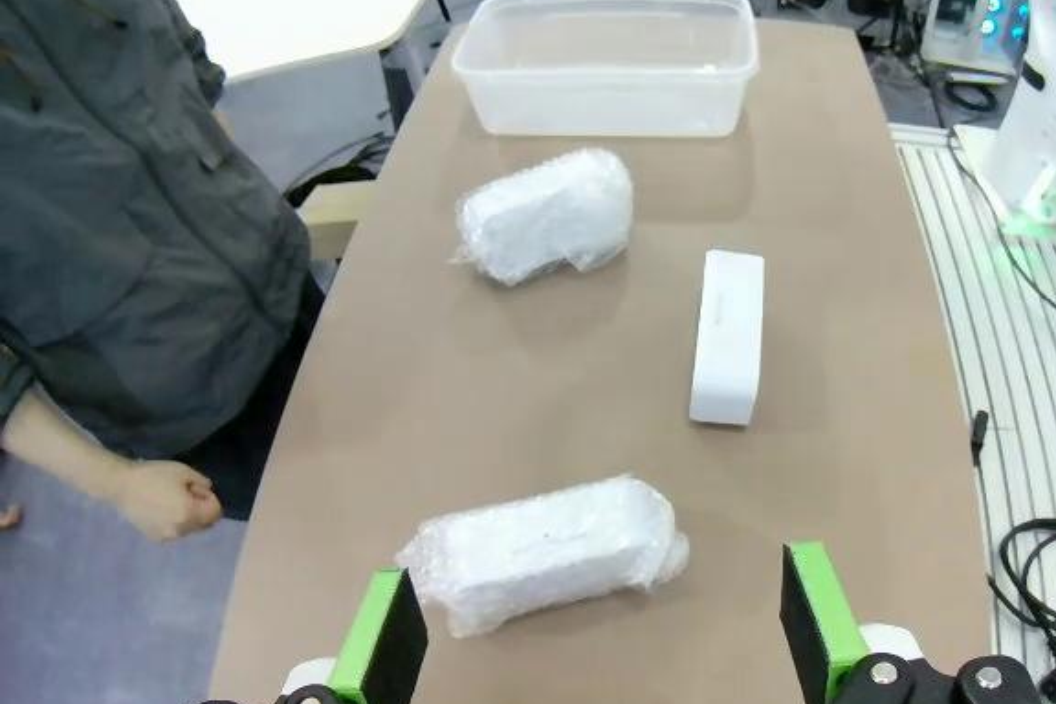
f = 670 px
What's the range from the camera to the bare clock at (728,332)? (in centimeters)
Around 48.3 cm
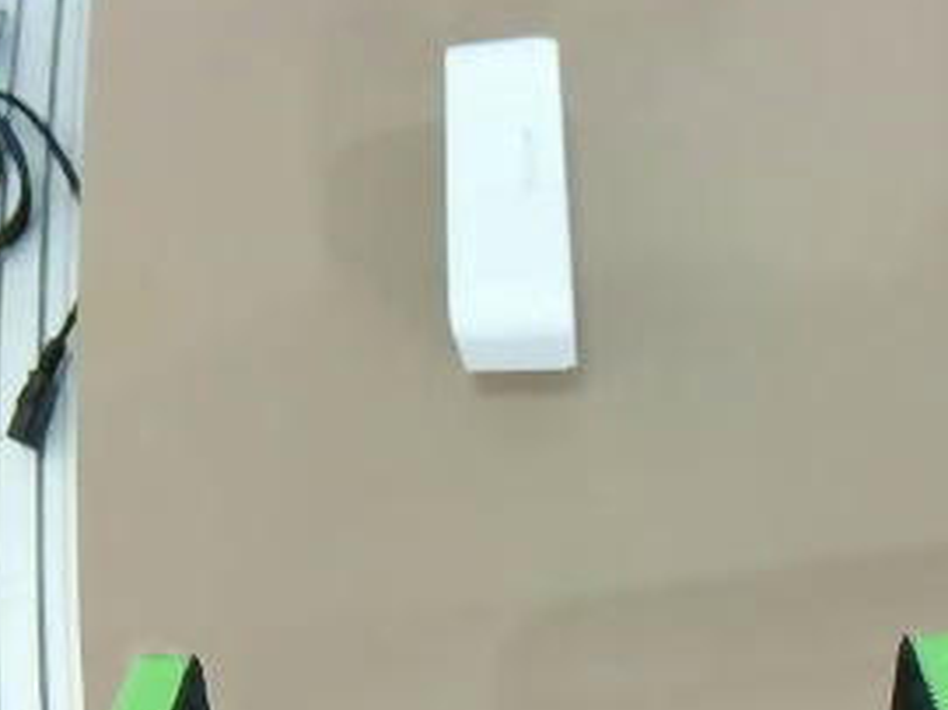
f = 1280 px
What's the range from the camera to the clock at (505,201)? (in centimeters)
Around 50.4 cm
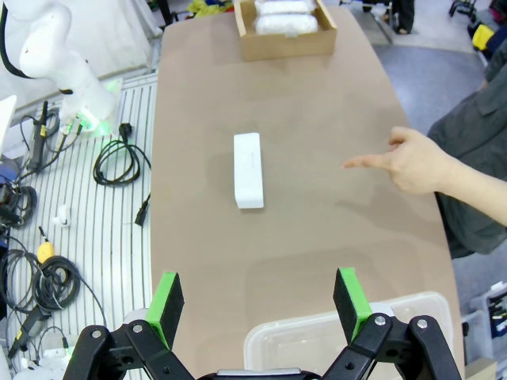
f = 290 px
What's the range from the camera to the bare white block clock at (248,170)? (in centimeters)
Around 50.3 cm
